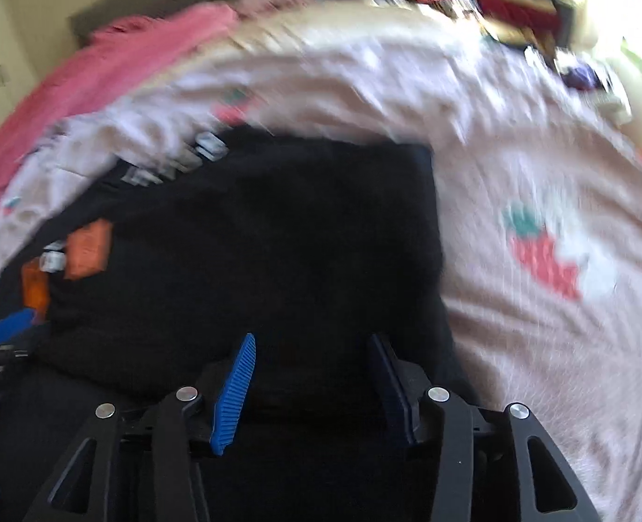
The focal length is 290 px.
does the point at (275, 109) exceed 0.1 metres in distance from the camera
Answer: yes
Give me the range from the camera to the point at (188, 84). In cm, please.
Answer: 31.2 centimetres or so.
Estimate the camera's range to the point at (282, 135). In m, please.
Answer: 0.202 metres from the camera.
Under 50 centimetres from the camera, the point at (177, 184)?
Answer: yes
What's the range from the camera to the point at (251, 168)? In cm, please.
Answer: The depth is 18.3 centimetres.
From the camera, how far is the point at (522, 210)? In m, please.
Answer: The camera is 0.150 metres from the point at (522, 210).
